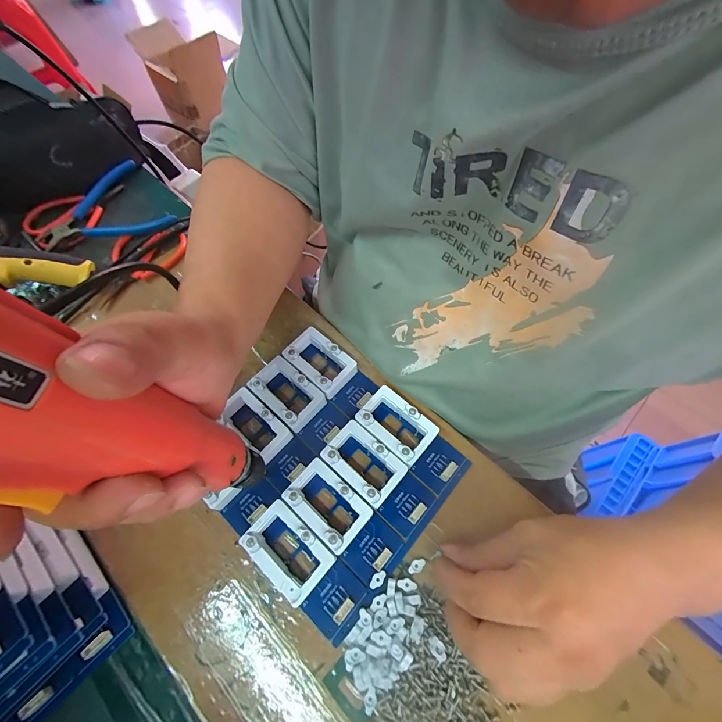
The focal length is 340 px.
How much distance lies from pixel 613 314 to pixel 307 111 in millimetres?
246

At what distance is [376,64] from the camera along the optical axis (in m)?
0.204

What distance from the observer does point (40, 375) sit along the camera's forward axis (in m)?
0.096

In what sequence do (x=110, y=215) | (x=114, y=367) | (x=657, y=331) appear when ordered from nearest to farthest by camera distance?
(x=114, y=367) → (x=657, y=331) → (x=110, y=215)

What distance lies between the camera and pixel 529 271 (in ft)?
0.686

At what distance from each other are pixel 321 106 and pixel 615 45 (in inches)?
7.03

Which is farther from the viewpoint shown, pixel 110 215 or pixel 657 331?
pixel 110 215

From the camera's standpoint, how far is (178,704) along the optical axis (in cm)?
22.6

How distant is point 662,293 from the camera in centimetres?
16.6

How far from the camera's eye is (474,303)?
0.833 ft

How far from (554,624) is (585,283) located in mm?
174

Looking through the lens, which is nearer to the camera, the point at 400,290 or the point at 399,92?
the point at 399,92

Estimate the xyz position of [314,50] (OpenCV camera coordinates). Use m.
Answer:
(-0.030, -0.199, 0.220)

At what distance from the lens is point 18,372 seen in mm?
91

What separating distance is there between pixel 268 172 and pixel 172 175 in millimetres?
355

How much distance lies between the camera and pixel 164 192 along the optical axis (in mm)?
437

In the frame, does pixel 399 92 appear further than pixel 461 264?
No

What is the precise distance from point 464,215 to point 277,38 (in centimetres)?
17.2

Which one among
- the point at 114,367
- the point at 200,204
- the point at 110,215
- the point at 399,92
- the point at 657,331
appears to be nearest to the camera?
the point at 114,367

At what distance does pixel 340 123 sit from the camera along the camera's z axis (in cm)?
24.4

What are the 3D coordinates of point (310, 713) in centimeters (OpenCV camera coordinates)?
(-3.2, 22.4, 21.8)

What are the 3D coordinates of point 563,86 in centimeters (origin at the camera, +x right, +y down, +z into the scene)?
(8.7, -11.8, 14.9)

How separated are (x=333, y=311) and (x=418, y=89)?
0.682 feet
